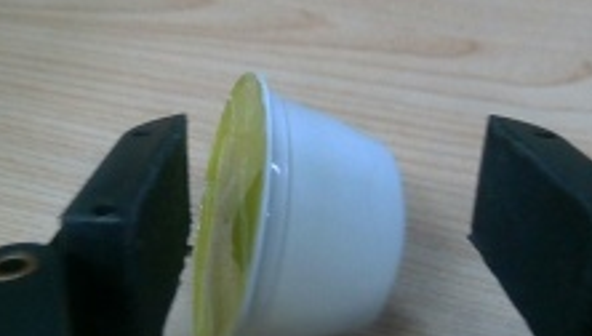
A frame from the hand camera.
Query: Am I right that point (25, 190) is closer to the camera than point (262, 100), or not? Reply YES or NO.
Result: NO
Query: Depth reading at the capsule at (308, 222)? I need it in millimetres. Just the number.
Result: 95
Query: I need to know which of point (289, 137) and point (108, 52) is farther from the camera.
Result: point (108, 52)
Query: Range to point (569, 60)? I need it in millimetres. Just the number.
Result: 170
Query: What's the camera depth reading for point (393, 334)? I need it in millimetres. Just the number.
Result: 122
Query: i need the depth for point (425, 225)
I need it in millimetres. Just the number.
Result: 137
